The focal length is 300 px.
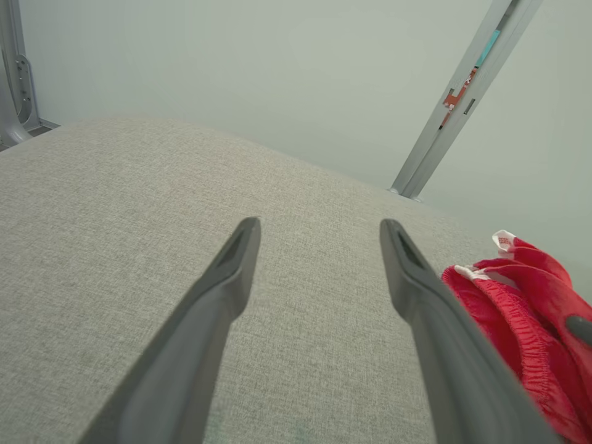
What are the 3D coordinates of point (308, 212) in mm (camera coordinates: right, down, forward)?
(14, -11, 328)

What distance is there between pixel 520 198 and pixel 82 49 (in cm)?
113.0

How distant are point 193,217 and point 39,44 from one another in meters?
0.83

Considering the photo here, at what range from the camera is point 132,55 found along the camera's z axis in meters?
0.70

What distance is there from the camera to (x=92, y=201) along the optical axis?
0.860 feet

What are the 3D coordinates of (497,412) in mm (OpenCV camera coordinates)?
(37, 35, 53)

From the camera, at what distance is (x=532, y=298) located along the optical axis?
21.5 cm

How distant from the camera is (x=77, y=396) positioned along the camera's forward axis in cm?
15.9

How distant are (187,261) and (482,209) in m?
0.76

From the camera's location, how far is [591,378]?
0.562 feet

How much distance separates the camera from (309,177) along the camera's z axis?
400mm

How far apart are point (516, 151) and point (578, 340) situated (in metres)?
0.61

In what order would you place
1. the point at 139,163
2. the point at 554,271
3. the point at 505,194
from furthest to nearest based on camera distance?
1. the point at 505,194
2. the point at 139,163
3. the point at 554,271

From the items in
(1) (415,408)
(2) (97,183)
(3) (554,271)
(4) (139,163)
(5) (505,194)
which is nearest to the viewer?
(1) (415,408)

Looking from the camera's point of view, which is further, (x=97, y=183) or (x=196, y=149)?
(x=196, y=149)

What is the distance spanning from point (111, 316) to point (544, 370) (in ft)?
0.93

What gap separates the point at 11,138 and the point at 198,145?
26.67 inches

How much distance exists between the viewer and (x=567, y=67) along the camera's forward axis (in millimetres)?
534

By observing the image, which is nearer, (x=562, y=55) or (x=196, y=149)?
(x=196, y=149)

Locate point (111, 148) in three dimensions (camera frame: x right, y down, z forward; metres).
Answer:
(-0.201, -0.081, 0.332)

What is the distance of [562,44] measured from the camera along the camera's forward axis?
515 mm

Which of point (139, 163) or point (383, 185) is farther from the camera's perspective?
point (383, 185)

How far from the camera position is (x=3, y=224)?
0.735 feet
